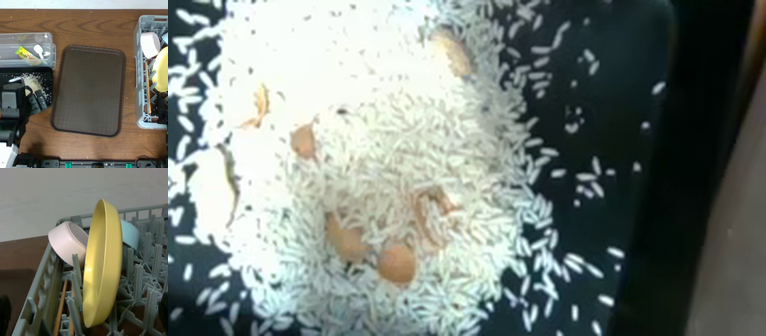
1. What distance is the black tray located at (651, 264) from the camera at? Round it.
0.23 metres.
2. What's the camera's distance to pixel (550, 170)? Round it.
0.25 metres.
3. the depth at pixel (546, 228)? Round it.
0.24 metres.
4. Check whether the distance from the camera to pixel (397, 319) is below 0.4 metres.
Yes.
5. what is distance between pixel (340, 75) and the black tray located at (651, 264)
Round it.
0.12 metres.
